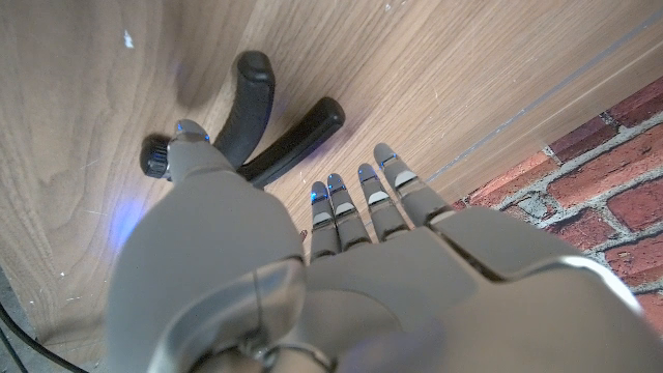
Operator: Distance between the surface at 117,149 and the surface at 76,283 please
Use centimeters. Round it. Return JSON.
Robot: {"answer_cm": 23}
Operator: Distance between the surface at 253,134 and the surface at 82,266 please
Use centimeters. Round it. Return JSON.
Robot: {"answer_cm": 26}
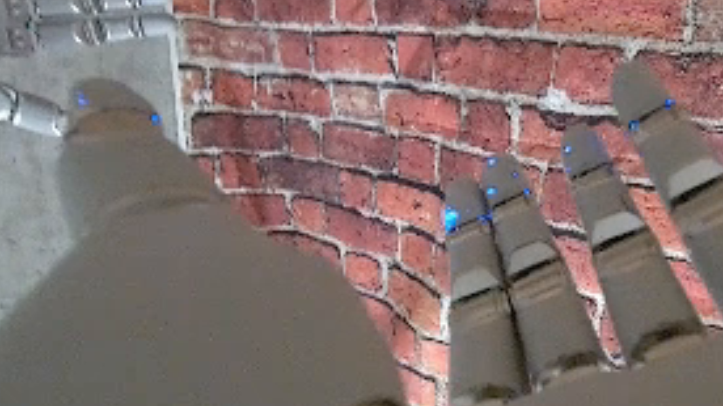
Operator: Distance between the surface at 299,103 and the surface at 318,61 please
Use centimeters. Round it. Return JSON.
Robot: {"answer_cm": 9}
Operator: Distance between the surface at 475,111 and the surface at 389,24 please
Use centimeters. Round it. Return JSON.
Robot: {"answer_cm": 20}
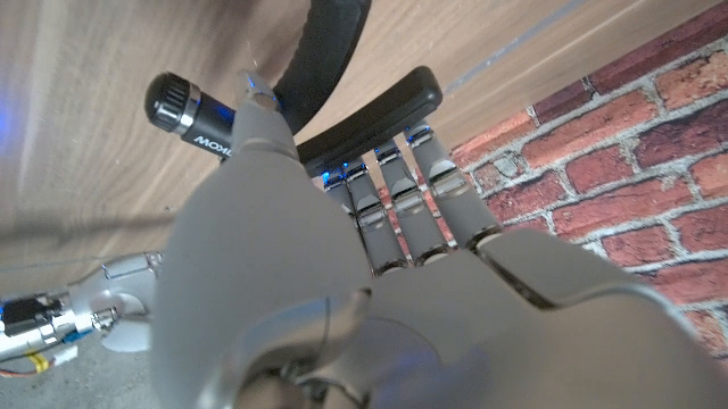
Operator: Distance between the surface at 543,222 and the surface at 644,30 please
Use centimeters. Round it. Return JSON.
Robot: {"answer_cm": 31}
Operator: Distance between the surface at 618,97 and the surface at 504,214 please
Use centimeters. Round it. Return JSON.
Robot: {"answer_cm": 26}
